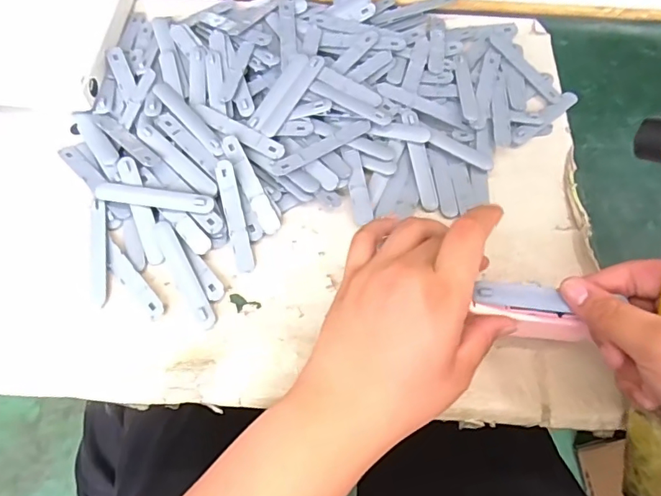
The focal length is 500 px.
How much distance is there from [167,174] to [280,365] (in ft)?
0.59

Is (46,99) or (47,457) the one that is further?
(47,457)

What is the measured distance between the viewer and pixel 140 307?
1.194ft

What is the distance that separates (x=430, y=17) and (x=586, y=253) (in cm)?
28.6

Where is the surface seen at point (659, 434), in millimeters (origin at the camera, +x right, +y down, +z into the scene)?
(207, 117, 313)

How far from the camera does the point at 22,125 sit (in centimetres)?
43.9

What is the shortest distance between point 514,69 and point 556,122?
0.07 m

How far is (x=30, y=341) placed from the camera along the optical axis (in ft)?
1.16

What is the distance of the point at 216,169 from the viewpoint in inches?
15.88

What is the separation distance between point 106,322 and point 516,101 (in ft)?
1.31

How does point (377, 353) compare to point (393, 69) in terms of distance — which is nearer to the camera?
point (377, 353)

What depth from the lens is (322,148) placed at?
0.42 metres

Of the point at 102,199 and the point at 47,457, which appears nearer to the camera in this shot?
the point at 102,199

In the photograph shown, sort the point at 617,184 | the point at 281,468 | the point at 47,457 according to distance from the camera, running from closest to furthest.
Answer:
1. the point at 281,468
2. the point at 617,184
3. the point at 47,457

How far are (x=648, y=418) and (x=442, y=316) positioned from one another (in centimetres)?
17.1

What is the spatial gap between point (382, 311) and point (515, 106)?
0.29m

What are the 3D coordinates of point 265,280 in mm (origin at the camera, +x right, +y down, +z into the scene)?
(-50, 25, 384)

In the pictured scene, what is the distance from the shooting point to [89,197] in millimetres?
399

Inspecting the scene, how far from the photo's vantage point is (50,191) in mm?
402

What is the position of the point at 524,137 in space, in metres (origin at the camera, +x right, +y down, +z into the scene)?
(0.175, -0.100, 0.449)

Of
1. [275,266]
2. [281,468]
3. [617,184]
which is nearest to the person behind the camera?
[281,468]

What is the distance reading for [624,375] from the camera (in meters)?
0.31

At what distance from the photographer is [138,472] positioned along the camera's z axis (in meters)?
0.48
